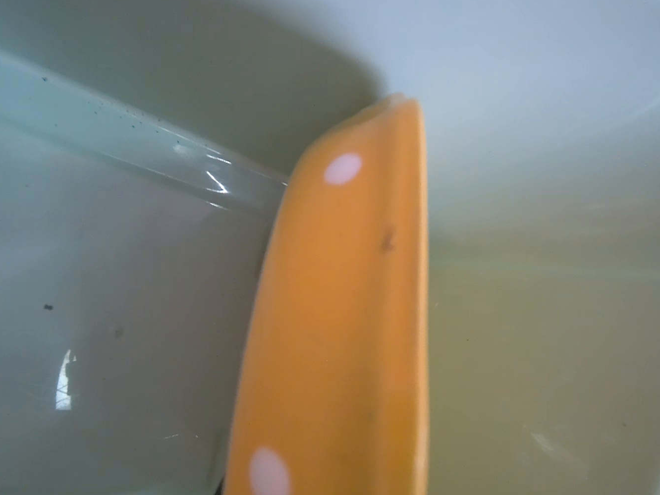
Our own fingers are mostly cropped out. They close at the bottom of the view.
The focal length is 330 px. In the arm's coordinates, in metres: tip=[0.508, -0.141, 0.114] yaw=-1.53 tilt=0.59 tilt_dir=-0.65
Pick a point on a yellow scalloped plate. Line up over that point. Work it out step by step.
Yellow scalloped plate: pixel (325, 476)
Going straight down, the gripper lands at: (211, 382)
Offset right in the picture ≈ -0.003 m
Offset up in the picture ≈ 0.017 m, after correcting for the viewing angle (in raw pixels, the point is below the landing spot)
Picture right, in the arm's axes = (cos(yaw), sin(yaw)) = (cos(-1.53), sin(-1.53)) = (0.041, -0.999)
Picture up, in the arm's axes = (-sin(yaw), cos(yaw)) = (0.999, 0.041)
Move = offset right × picture right + offset up × picture up = -0.003 × (0.041, -0.999) + 0.017 × (0.999, 0.041) = (0.017, 0.004) m
Target = tip + move = (0.508, -0.141) + (0.017, 0.004) = (0.525, -0.137) m
Length of the move = √(0.017² + 0.004²) = 0.017 m
Lined up to begin with (within 0.02 m)? 0.017 < 0.02, so yes
